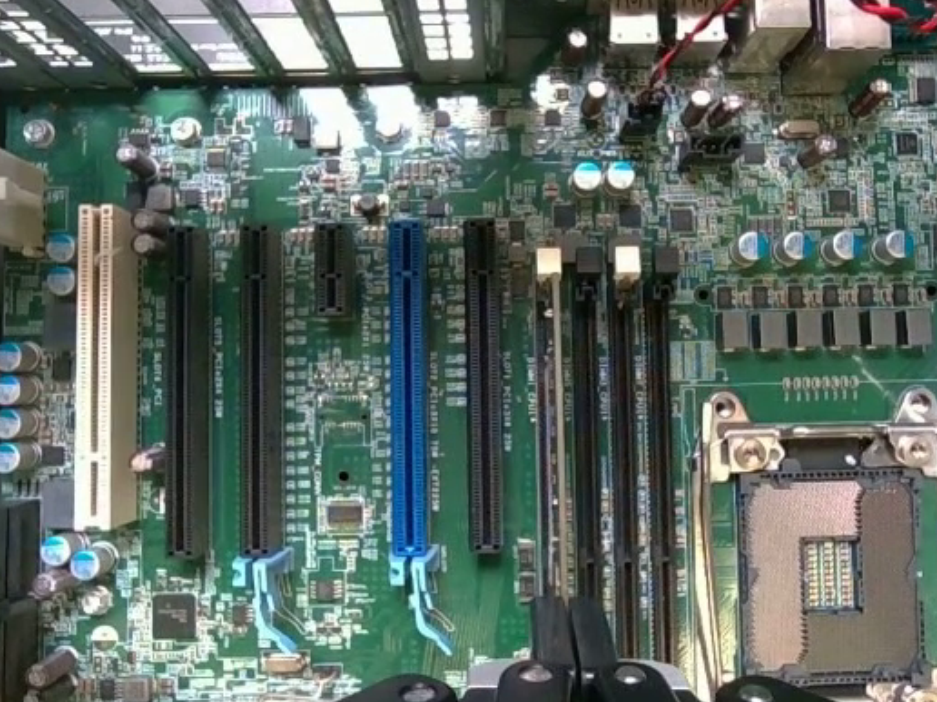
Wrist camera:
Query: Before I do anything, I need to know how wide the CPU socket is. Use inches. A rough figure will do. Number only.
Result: 2
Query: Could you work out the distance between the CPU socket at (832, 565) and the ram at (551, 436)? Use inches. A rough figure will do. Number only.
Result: 3
